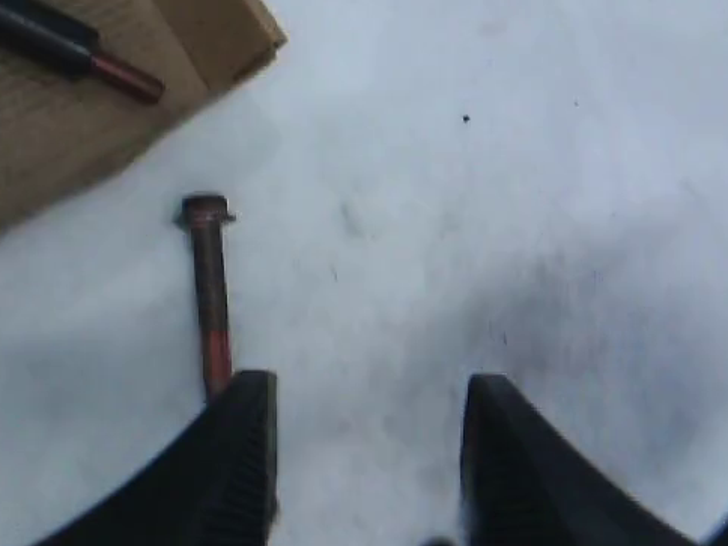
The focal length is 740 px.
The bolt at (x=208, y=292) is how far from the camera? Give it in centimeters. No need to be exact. Around 24 centimeters.
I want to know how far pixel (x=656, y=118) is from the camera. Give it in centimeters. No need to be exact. Around 41 centimeters.
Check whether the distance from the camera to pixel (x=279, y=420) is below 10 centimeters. No.
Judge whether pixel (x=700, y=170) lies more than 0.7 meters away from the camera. No.
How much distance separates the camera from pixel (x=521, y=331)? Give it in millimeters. Around 324 millimeters.
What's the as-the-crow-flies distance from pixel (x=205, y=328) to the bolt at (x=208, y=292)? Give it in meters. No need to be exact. Around 0.01 meters.
